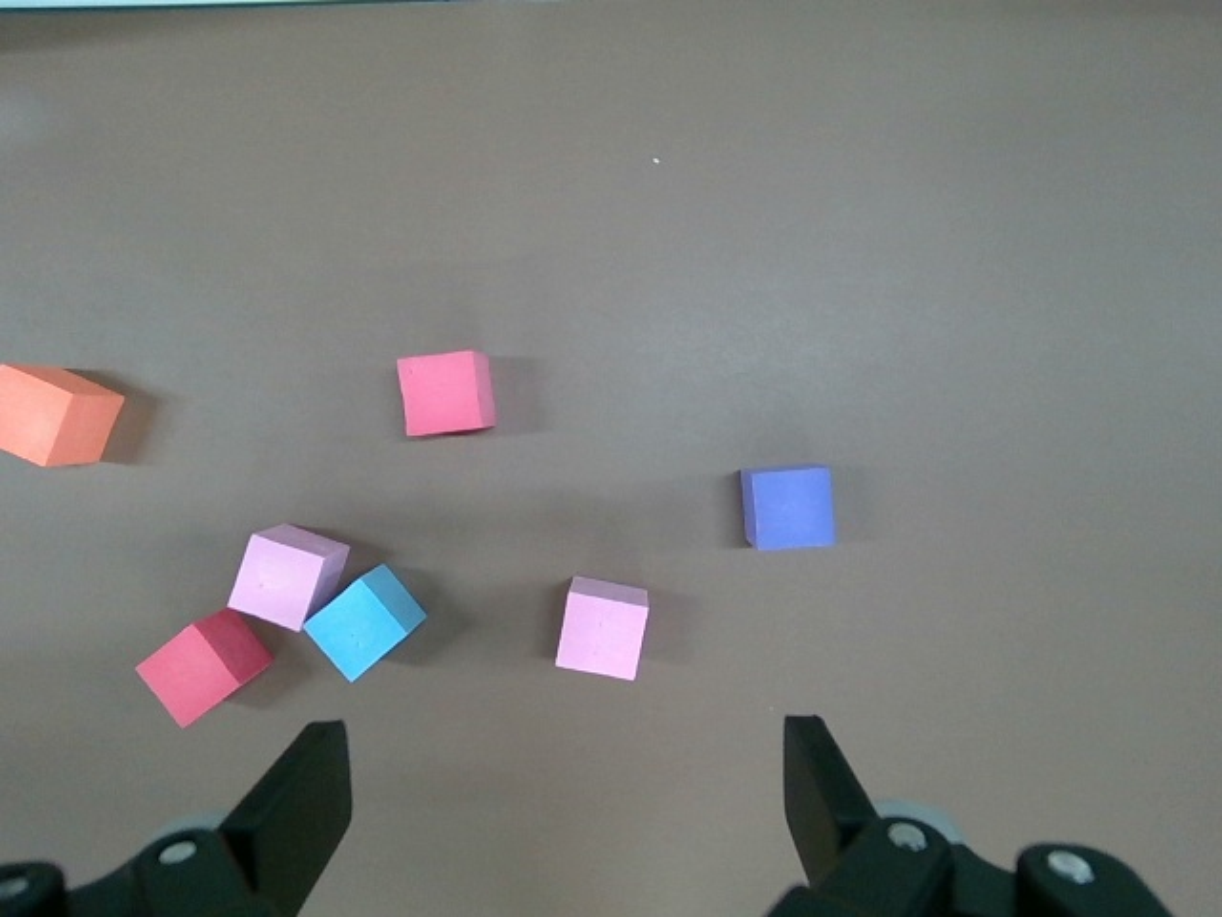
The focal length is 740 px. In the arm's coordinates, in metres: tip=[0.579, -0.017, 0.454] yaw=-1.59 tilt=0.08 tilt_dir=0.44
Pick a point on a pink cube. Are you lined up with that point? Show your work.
Pink cube: pixel (604, 612)
Spot straight below the gripper: (617, 508)
Error right in the image ~ -0.011 m
Error up in the image ~ -0.073 m
Image right, in the arm's axes = (cos(yaw), sin(yaw)) = (cos(-1.59), sin(-1.59)) = (-0.019, -1.000)
Image up, in the arm's axes = (-sin(yaw), cos(yaw)) = (1.000, -0.019)
Move = error right * image right + error up * image up = -0.011 * (-0.019, -1.000) + (-0.073) * (1.000, -0.019) = (-0.073, 0.012) m
Goal = tip + move = (0.579, -0.017) + (-0.073, 0.012) = (0.506, -0.005) m
Distance to move = sqrt((-0.073)**2 + 0.012**2) = 0.074 m
Lined up (within 0.02 m)? 0.074 >= 0.02, so no
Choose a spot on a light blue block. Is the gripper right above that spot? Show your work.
Light blue block: pixel (375, 612)
Spot straight below the gripper: (617, 508)
Error right in the image ~ -0.188 m
Error up in the image ~ -0.073 m
Image right, in the arm's axes = (cos(yaw), sin(yaw)) = (cos(-1.59), sin(-1.59)) = (-0.019, -1.000)
Image up, in the arm's axes = (-sin(yaw), cos(yaw)) = (1.000, -0.019)
Move = error right * image right + error up * image up = -0.188 * (-0.019, -1.000) + (-0.073) * (1.000, -0.019) = (-0.069, 0.189) m
Goal = tip + move = (0.579, -0.017) + (-0.069, 0.189) = (0.510, 0.172) m
Distance to move = sqrt((-0.069)**2 + 0.189**2) = 0.201 m
Lined up (within 0.02 m)? 0.201 >= 0.02, so no
